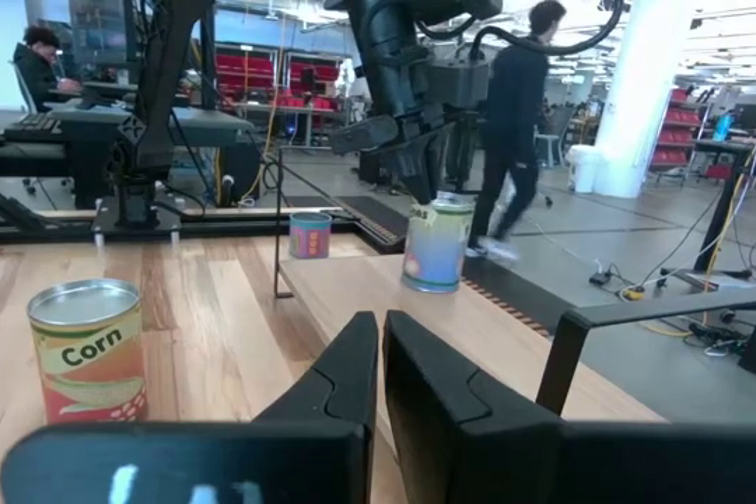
- If I tell someone to run a cable straight from the camera to one object, which needs more cable, the blue-and-pink can at (438, 219) or the Corn can at (84, 314)?
- the blue-and-pink can
- After rotating the photo 90 degrees counterclockwise, is the blue-and-pink can at (438, 219) lower or higher than the Corn can at (84, 314)?
- higher
- A curtain drawn sideways across the camera's view hides the blue-and-pink can at (438, 219) sooner than the Corn can at (84, 314). Was it drawn from the right or left?
- right
